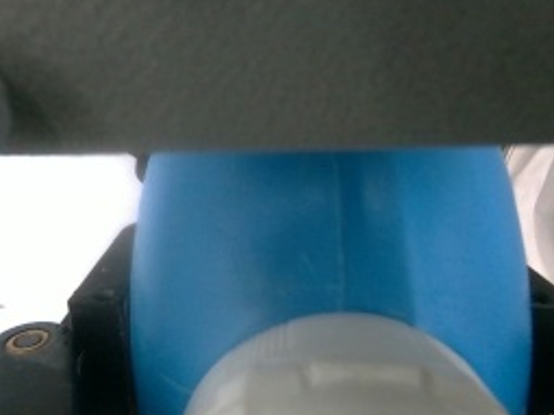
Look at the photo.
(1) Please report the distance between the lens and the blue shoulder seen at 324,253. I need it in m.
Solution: Around 0.068 m
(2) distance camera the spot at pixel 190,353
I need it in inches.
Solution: Around 2.7 in
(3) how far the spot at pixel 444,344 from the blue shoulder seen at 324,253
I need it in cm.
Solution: Around 2.1 cm
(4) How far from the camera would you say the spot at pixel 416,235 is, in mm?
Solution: Around 69 mm
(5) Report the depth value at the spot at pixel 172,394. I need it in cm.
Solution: Around 6.9 cm
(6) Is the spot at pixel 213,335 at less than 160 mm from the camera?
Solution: Yes
